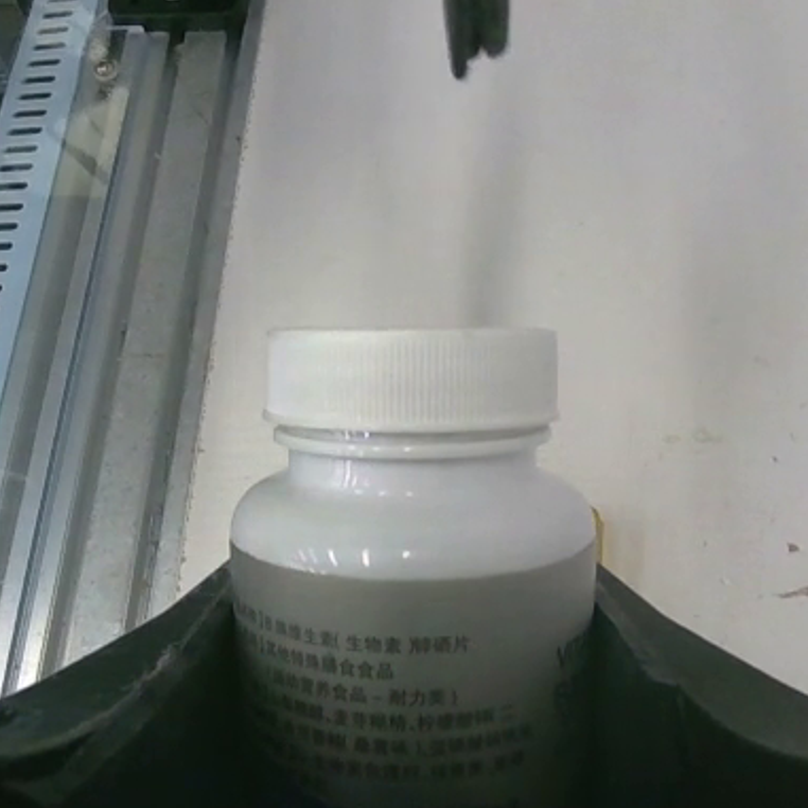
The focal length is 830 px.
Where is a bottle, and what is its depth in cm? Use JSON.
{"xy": [414, 567], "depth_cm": 9.2}
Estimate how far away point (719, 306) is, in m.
0.341
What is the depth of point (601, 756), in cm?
11.2
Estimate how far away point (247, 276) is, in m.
0.358
